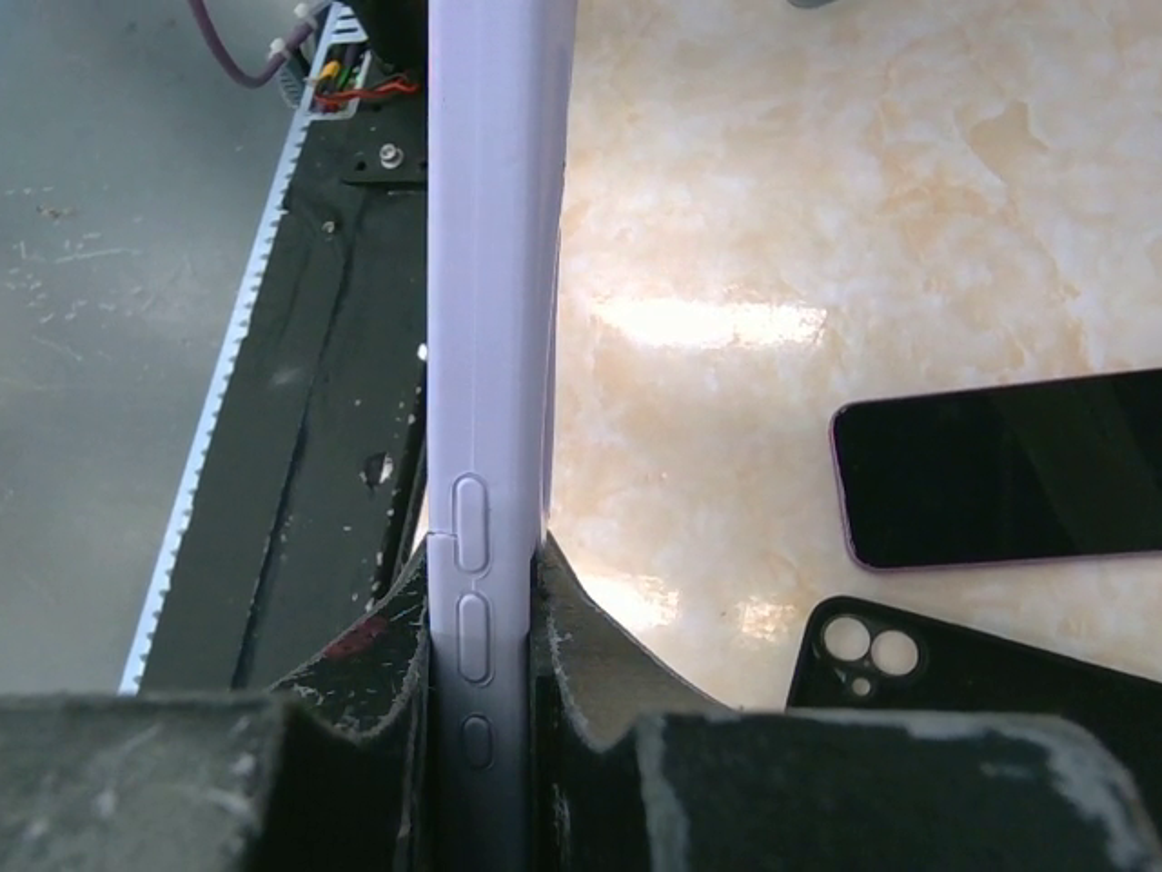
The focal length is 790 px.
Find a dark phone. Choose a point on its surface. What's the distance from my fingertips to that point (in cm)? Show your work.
Where the fingertips would meet: pixel (495, 550), depth ≈ 14.9 cm
Dark phone: pixel (1101, 464), depth ≈ 29.7 cm
Forward = object depth - fingertip depth = 29.7 - 14.9 = 14.8 cm
Right of the fingertips ≈ 22.7 cm
Down from the fingertips ≈ -1.2 cm
Straight-line distance = √(forward² + right² + down²) = √(14.8² + 22.7² + (-1.2)²) = 27.1 cm
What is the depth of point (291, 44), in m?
0.492
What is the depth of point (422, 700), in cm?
7.3
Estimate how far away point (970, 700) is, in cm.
28.8
